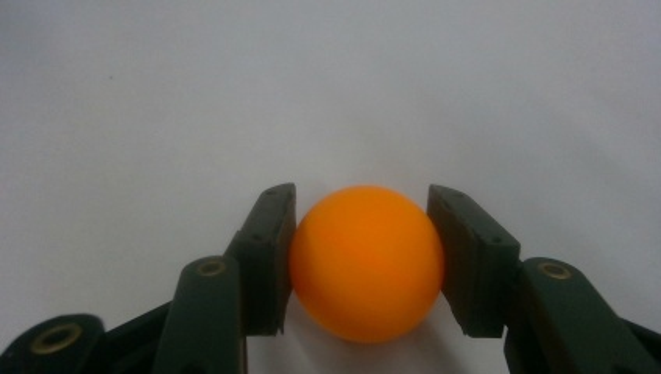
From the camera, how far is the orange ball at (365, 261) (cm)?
7 cm
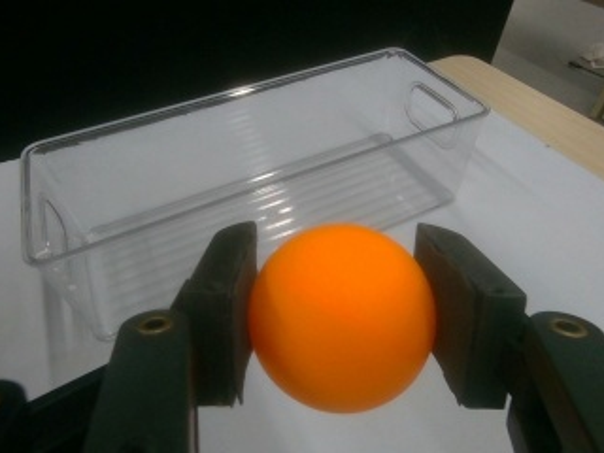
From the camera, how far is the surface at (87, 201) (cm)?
27 cm
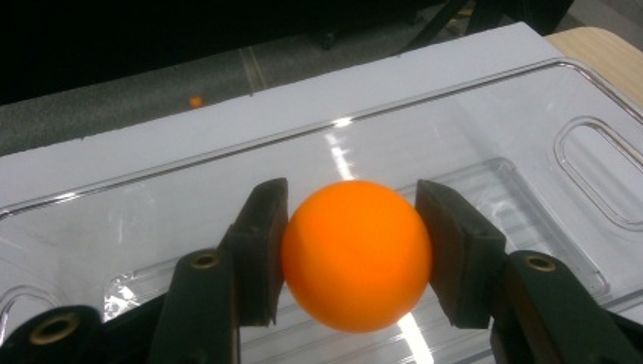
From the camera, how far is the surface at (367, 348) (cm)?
15 cm
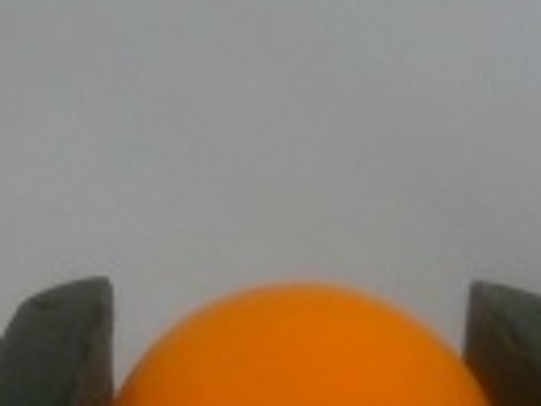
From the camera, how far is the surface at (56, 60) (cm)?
21 cm
